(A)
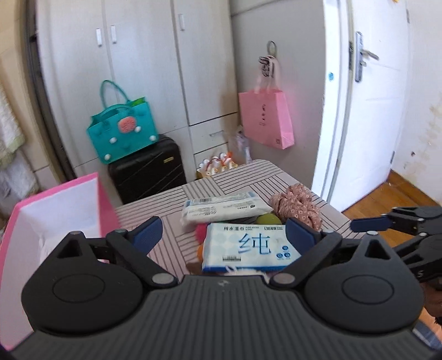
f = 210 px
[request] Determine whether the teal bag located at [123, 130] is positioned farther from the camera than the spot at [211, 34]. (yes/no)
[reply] no
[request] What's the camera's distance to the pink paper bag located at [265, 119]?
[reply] 36.3 in
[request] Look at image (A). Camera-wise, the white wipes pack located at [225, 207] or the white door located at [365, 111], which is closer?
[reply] the white wipes pack
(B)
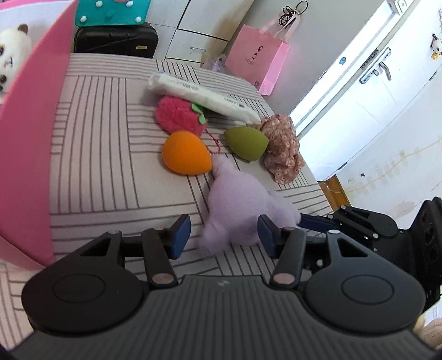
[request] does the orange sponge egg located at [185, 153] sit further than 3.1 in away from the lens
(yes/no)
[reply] yes
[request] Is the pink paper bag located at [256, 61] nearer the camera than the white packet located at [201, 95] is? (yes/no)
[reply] no
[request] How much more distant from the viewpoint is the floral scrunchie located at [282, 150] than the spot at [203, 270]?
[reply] 3.3 in
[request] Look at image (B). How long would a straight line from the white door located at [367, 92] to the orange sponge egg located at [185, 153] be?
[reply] 36.9 in
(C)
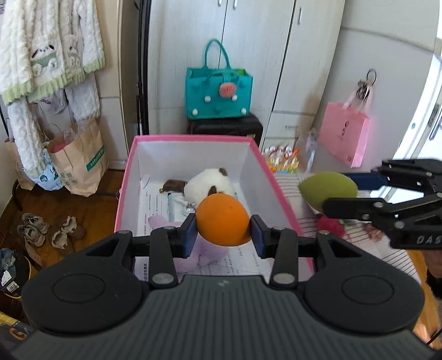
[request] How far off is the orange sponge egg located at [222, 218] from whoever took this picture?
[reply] 5.0 in
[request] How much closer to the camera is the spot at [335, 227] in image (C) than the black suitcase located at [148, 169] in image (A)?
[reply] 21.6 in
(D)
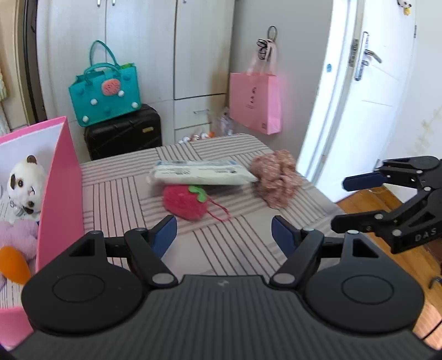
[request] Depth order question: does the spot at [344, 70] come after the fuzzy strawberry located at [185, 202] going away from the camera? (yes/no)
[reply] yes
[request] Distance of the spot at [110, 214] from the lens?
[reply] 9.5 in
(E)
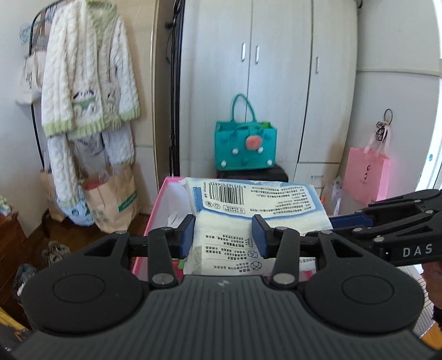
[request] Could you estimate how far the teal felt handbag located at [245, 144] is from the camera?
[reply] 35.0 in
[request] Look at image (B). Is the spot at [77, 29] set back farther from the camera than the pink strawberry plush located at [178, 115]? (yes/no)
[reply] yes
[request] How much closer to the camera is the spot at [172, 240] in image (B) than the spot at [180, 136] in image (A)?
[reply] 40.6 in
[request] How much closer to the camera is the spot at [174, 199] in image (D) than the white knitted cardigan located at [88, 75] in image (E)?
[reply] 15.1 in
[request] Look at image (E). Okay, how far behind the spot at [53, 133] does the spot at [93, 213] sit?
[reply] 15.1 in
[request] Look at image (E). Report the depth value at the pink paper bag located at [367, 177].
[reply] 33.3 in
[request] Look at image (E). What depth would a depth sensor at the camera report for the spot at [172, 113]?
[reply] 40.0 in
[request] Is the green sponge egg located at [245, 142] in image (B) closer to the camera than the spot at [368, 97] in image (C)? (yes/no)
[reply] yes
